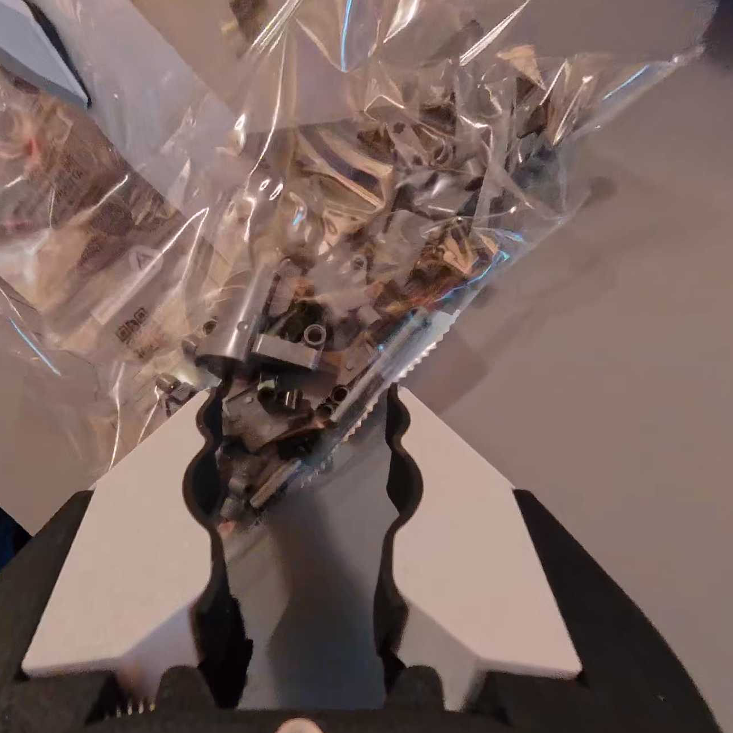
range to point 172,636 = 0.059 m
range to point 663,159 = 0.174 m
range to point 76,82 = 0.164 m
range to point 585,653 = 0.063 m
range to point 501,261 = 0.168 m
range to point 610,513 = 0.139 m
